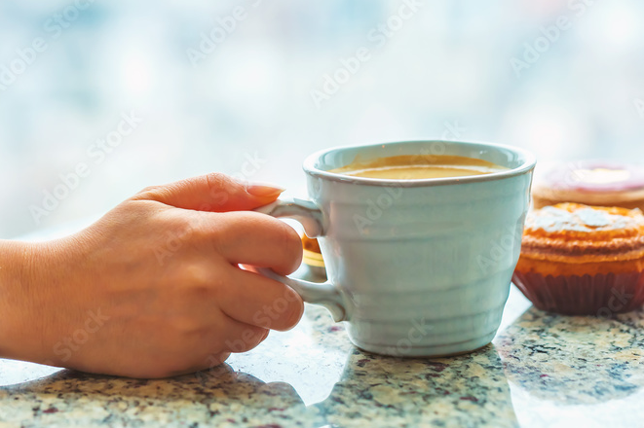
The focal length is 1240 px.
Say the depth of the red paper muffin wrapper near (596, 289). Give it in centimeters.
56.4 centimeters or so.
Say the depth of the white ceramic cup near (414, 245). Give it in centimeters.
50.1 centimeters or so.
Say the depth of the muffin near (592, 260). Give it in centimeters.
56.2 centimeters or so.
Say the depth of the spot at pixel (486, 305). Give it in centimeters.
52.1 centimeters or so.
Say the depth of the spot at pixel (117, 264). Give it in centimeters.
49.9 centimeters or so.
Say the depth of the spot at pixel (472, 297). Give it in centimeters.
51.4 centimeters or so.
